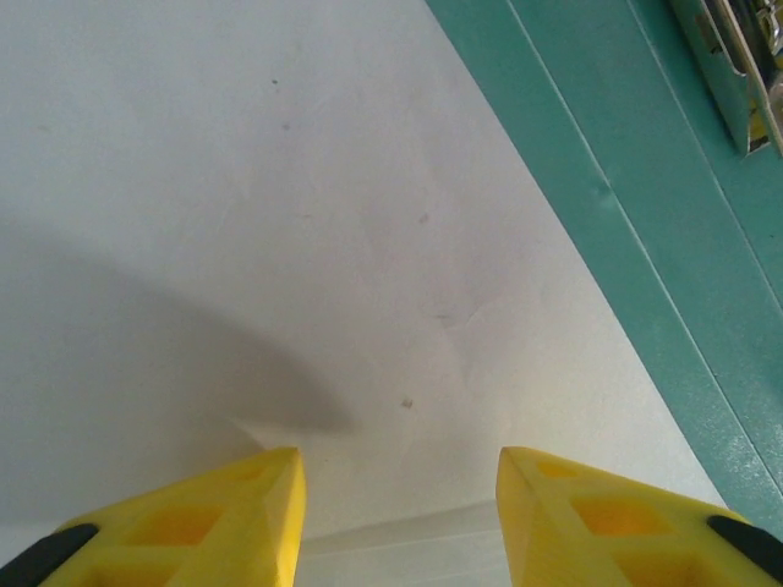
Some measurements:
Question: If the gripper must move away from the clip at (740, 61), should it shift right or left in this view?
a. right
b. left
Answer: b

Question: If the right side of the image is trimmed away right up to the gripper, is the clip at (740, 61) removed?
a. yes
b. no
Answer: a

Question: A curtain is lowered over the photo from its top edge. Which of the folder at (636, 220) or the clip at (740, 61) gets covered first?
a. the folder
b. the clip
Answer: b

